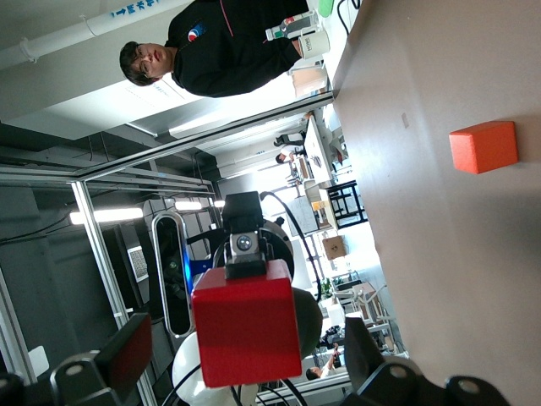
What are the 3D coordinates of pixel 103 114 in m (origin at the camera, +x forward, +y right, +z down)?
(3.204, -1.668, -0.886)

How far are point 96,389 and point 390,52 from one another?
72.2 centimetres

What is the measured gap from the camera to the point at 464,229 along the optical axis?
0.560 meters

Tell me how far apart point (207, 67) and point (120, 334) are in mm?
1576

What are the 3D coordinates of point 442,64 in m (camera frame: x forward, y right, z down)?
(0.480, 0.252, -0.207)

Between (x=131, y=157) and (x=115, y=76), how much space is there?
165.1 cm

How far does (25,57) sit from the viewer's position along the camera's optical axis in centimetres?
265.0

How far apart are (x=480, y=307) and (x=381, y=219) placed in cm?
57.4

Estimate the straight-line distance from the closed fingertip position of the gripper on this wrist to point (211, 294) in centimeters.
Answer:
4.4

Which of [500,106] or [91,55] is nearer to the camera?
[500,106]

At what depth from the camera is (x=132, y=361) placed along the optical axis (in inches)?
5.05

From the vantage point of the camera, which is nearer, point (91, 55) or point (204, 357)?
point (204, 357)

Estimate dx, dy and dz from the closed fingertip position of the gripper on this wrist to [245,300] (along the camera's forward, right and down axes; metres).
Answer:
(0.035, -0.006, -0.001)

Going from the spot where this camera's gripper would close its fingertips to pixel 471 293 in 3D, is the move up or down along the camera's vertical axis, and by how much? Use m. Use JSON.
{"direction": "down", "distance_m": 0.105}

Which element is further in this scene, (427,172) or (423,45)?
(427,172)

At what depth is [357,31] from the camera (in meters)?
0.817

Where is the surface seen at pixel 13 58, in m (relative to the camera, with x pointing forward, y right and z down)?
(2.655, -2.116, -1.191)

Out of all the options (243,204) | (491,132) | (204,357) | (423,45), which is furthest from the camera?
(423,45)

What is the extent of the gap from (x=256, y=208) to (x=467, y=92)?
369mm

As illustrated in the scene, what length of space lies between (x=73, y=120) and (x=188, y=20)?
86.92 inches

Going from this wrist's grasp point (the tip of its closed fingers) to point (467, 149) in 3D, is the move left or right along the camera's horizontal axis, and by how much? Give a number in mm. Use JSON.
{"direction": "right", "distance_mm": 244}

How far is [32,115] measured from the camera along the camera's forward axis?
9.262 ft

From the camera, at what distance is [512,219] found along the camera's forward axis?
42.1cm

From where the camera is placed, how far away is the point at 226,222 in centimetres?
24.6

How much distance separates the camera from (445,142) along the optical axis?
1.764 ft

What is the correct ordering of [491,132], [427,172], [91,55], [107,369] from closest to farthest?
[107,369]
[491,132]
[427,172]
[91,55]

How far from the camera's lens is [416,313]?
3.400 feet
